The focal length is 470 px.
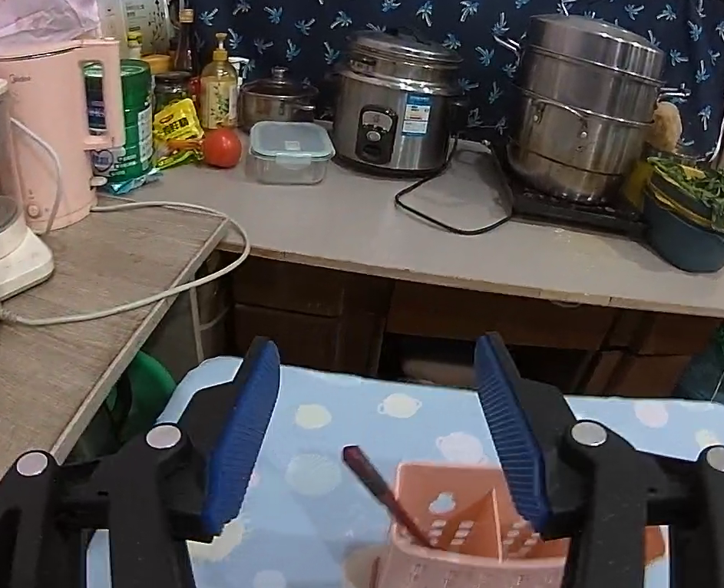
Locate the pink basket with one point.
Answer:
(495, 566)

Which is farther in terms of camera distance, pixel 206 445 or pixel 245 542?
pixel 245 542

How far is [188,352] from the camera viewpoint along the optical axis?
0.742 meters

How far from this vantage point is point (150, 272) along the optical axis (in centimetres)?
50.8

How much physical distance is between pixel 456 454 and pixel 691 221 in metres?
0.581

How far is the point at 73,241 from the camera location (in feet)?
1.746

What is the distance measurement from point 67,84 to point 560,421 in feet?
2.076

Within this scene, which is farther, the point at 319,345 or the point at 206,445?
the point at 319,345

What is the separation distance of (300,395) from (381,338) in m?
0.422

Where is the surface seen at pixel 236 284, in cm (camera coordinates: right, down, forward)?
(-22.3, -1.4, 82.1)

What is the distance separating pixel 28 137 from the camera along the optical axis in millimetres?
451

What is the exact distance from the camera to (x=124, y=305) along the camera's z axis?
44.4cm

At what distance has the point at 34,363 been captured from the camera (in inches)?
14.24

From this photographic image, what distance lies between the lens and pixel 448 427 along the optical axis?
461mm

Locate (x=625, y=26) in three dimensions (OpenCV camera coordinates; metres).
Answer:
(0.642, -0.622, 0.873)

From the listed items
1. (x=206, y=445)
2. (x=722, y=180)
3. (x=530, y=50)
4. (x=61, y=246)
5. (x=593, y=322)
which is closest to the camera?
(x=206, y=445)

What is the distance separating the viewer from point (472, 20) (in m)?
0.928

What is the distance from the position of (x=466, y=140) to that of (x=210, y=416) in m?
1.179

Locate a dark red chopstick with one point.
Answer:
(385, 496)
